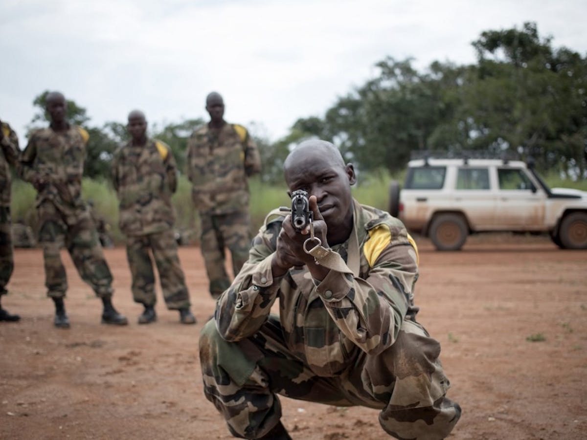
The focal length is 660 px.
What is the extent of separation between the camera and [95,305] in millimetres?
7543

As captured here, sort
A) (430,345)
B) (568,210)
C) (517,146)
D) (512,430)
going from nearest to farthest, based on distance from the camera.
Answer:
(430,345) < (512,430) < (568,210) < (517,146)

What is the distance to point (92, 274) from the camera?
6.18 metres

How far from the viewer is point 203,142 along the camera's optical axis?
6598mm

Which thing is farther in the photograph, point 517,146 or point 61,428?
point 517,146

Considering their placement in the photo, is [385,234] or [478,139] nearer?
[385,234]

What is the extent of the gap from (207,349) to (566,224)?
1206 centimetres

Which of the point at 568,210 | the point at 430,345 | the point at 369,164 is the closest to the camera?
the point at 430,345

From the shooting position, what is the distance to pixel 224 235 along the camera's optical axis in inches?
254

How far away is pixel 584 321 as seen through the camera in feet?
18.3

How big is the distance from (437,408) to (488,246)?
1342 cm

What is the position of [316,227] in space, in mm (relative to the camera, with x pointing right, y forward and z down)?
(77, 2211, 25)

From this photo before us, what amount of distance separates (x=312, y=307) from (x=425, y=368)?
1.71ft

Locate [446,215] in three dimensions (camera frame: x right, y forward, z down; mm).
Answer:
(3151, 13625, -85)

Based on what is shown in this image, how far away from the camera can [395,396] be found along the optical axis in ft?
7.99

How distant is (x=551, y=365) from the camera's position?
4.23 metres

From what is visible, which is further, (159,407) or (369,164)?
(369,164)

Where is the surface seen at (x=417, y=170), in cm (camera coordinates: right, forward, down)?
(257, 1377, -103)

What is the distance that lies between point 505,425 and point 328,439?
87 centimetres

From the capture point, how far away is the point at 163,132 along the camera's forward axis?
2634cm

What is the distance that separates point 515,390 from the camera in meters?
3.79

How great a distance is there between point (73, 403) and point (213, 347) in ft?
4.94

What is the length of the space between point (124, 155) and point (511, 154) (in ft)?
32.5
